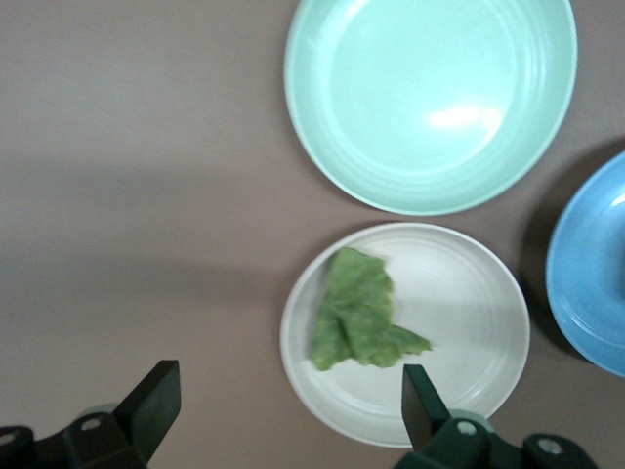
What's the left-right, up-down, front-back correction to get the jaws on the blue plate at (x=587, y=248)?
Options: 22.1 cm to the right, then 4.3 cm up, then 13.1 cm forward | 22.1 cm to the left, then 4.3 cm down, then 13.1 cm forward | 22.1 cm to the right, then 4.3 cm down, then 13.1 cm forward | 22.1 cm to the left, then 4.3 cm up, then 13.1 cm forward
Answer:
22.1 cm to the right, then 4.3 cm up, then 13.1 cm forward
